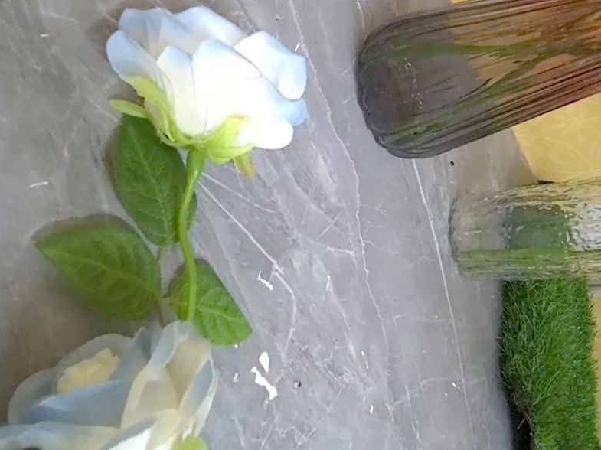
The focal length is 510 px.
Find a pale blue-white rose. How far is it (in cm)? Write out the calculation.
Location: (214, 79)
Edges: (107, 42), (300, 123)
Size in pixels = sqrt((300 - 107)^2 + (123 - 42)^2) = 209 px
Physical size: about 8.7 cm
Distance from the camera = focal length * physical size / size in pixels = 510 * 8.7 / 209 = 21.2 cm
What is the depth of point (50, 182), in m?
0.204
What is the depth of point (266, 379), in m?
0.278
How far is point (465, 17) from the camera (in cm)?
35.0
